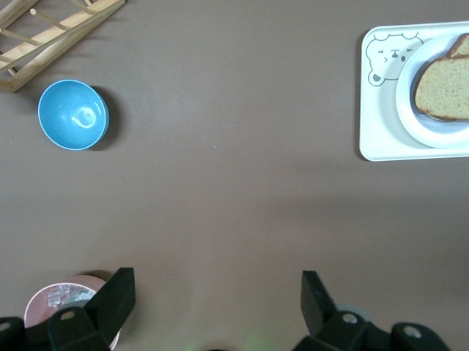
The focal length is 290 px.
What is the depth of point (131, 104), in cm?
59.7
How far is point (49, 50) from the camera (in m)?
0.558
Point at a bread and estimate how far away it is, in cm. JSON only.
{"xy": [442, 91], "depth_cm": 53.2}
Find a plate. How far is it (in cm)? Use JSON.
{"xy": [434, 133], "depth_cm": 59.3}
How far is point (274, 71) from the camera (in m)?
0.581
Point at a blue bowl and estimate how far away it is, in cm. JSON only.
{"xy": [72, 111], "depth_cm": 58.4}
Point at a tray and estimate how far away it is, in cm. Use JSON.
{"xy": [385, 139], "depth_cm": 59.9}
